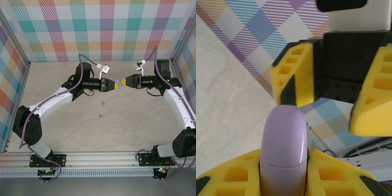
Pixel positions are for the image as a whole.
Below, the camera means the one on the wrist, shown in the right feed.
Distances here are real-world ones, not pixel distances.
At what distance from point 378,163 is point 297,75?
36.1cm

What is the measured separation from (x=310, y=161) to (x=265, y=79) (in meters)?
0.64

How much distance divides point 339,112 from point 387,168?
358 mm

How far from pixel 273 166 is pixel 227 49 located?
0.58 meters

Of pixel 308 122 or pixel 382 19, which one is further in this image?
pixel 308 122

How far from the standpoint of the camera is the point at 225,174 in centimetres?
6.1

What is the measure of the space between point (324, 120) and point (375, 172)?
0.38m

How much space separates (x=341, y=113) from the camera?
709 millimetres

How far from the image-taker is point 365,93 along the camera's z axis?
91 mm

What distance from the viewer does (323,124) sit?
75.7 centimetres

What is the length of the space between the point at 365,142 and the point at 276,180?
800 millimetres

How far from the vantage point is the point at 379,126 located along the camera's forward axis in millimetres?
91

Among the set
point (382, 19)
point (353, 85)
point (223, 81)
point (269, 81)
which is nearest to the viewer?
point (382, 19)

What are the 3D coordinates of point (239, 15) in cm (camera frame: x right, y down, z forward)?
(-19.8, -30.3, 57.2)

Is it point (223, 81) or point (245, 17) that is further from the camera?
point (245, 17)

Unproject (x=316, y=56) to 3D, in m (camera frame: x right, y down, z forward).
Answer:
(0.020, -0.037, 0.145)

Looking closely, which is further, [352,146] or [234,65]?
[352,146]

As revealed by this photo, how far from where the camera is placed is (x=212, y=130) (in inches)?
14.41

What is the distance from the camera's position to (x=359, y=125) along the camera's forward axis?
86 mm

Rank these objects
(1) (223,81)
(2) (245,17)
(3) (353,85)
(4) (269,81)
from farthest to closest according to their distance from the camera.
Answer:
(4) (269,81) > (2) (245,17) > (1) (223,81) > (3) (353,85)

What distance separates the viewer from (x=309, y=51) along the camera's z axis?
13.1 centimetres

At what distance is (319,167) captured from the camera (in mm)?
68

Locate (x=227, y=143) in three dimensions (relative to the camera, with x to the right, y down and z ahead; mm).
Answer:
(-164, 111, 382)
